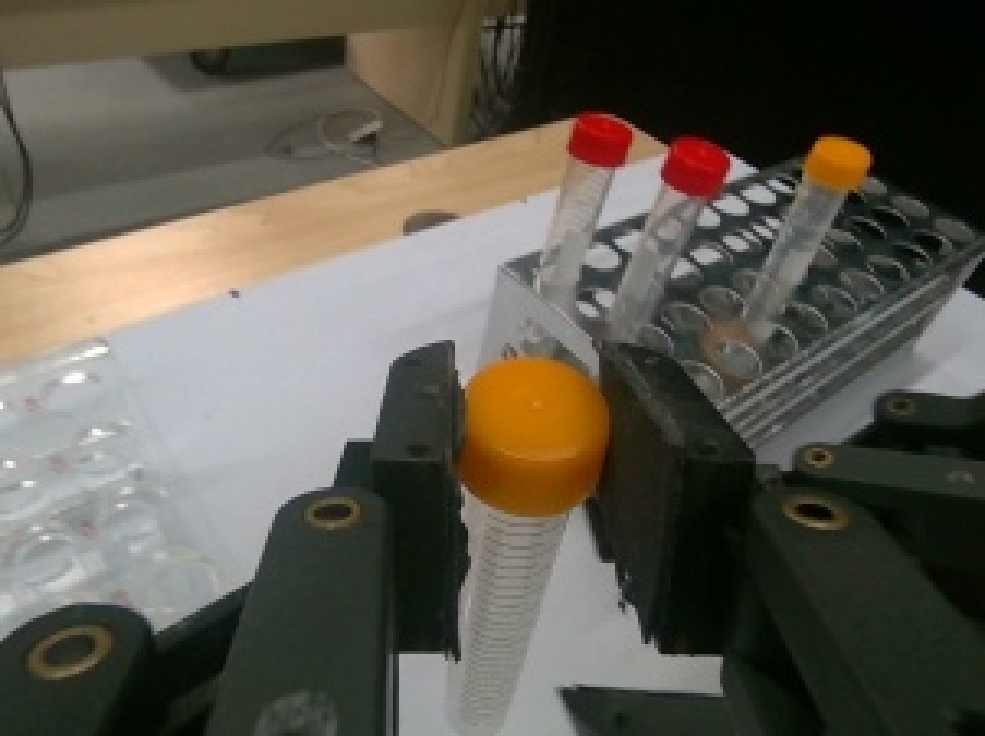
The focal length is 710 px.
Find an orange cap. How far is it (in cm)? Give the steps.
Position in the image: (535, 449)
Endpoints: (527, 516), (543, 356)
Size in pixels = sqrt((543 - 527)^2 + (516 - 356)^2) = 161 px
True size: about 2.2 cm
Distance from the camera = focal length * true size / size in pixels = 710 * 2.2 / 161 = 9.7 cm
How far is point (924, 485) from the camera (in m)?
0.130
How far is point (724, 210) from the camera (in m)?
0.332
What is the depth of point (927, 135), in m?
0.927
